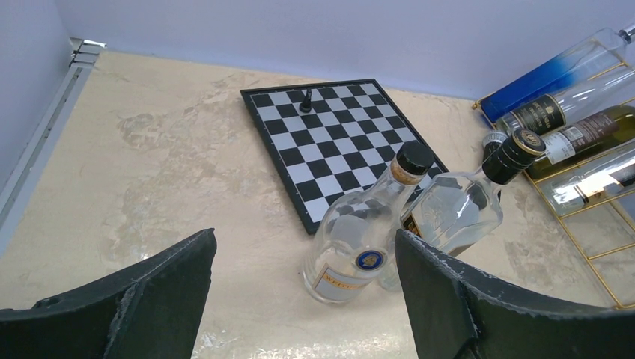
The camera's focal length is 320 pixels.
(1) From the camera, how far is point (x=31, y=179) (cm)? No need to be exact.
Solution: Roughly 43 cm.
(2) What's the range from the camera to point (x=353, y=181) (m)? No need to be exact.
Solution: Roughly 0.54 m.
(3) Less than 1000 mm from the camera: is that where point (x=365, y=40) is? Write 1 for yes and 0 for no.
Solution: 1
